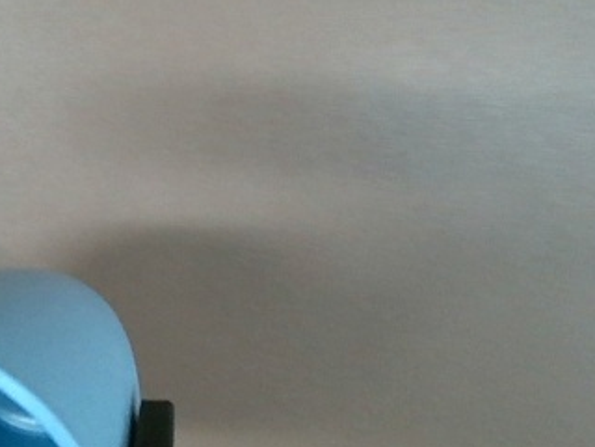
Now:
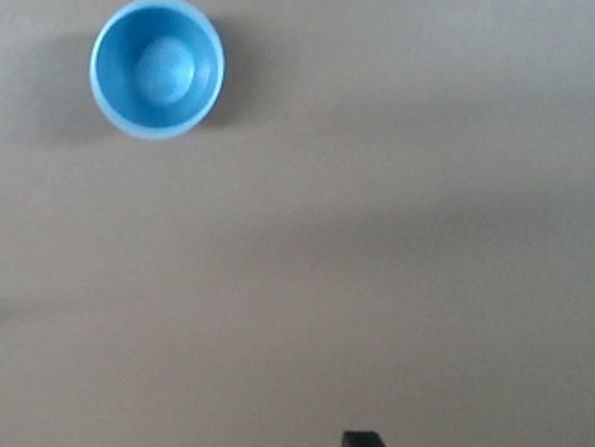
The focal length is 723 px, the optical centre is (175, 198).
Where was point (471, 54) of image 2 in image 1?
[533, 383]
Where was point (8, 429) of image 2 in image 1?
out of view
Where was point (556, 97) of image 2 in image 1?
out of view
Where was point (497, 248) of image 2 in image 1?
out of view
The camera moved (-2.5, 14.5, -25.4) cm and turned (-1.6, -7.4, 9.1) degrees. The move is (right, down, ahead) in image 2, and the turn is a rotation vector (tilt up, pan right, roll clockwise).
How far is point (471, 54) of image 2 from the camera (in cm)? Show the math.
Match in image 1: (533, 383)
Lens distortion: small
With the camera's turn undone = (533, 383) rotated by (1.6, 7.4, -9.1) degrees = (681, 305)
Parallax in y = 305 - 54 = 251 px
Pixels from centre = 305 - 198 = 107 px
Depth = (focal length * move down - pixels from centre * move ahead) / parallax = (723 * 14.5 - 107 * (-25.4)) / 251 = (10483.5 - (-2717.8)) / 251 = 13201.3 / 251 = 52.6 cm
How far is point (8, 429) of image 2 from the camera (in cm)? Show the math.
Match in image 1: out of view, so can't triangulate
Depth: about 57.0 cm
